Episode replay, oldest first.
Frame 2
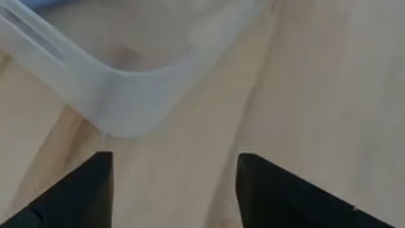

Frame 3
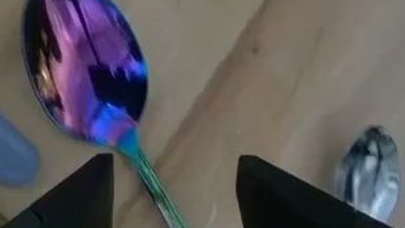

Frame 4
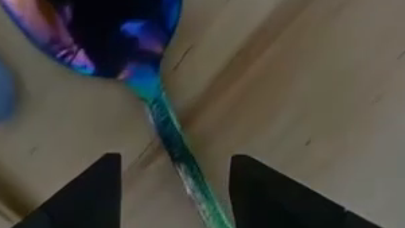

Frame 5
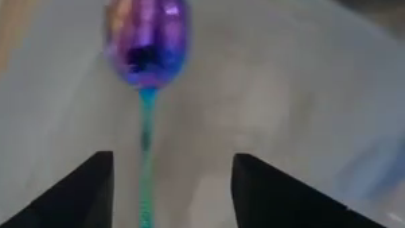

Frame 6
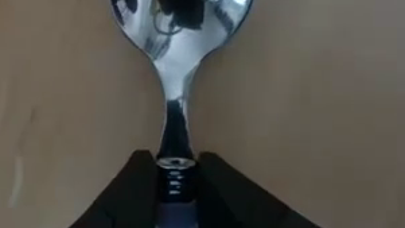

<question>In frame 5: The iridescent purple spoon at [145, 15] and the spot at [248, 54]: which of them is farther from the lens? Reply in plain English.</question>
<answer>It would be the spot at [248, 54].</answer>
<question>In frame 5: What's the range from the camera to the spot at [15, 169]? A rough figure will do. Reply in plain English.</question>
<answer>Around 234 millimetres.</answer>
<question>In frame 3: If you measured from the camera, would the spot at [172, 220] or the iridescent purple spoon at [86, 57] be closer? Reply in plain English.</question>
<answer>The iridescent purple spoon at [86, 57], it seems.</answer>
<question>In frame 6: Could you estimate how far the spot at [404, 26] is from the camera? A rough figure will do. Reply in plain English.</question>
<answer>Roughly 118 millimetres from the viewpoint.</answer>
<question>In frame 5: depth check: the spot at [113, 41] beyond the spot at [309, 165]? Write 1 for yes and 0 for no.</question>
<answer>0</answer>
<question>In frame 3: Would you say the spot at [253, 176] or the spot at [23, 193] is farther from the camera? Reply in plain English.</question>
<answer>The more distant is the spot at [23, 193].</answer>
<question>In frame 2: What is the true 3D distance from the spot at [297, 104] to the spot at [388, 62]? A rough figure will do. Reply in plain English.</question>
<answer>72 millimetres</answer>
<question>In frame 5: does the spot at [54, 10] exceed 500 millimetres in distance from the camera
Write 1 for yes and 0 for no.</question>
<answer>0</answer>
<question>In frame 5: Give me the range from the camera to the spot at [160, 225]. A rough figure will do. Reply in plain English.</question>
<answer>That's 239 millimetres.</answer>
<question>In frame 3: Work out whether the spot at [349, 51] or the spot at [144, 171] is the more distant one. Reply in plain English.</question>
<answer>I think the spot at [349, 51].</answer>
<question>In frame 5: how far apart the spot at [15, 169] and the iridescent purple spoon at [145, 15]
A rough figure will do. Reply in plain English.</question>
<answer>Estimated: 117 millimetres.</answer>
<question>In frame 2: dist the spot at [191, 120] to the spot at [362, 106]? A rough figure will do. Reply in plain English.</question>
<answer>That's roughly 104 millimetres.</answer>
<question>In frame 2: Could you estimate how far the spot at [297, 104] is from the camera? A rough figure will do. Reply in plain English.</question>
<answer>Around 262 millimetres.</answer>
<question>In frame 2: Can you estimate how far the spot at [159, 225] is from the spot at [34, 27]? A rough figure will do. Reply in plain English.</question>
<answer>Looks like 136 millimetres.</answer>
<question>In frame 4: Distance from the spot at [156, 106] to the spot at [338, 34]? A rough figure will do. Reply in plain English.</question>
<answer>Around 51 millimetres, point to point.</answer>
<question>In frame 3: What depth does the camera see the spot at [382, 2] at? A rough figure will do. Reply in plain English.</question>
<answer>Somewhere near 228 millimetres.</answer>
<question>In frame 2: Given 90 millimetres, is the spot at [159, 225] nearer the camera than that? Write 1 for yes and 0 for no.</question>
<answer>0</answer>
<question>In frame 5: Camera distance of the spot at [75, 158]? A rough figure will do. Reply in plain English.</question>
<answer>The depth is 236 millimetres.</answer>
